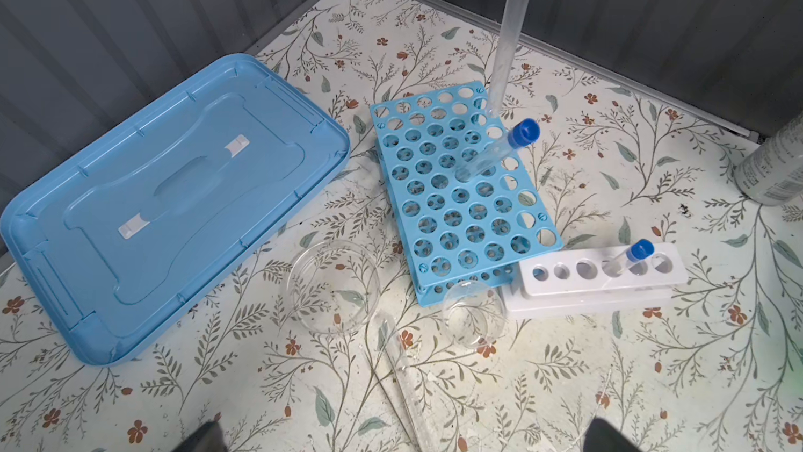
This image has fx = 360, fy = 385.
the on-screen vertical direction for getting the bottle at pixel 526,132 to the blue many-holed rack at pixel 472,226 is down
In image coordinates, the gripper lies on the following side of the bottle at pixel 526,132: left.
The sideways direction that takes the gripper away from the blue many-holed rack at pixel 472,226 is left.
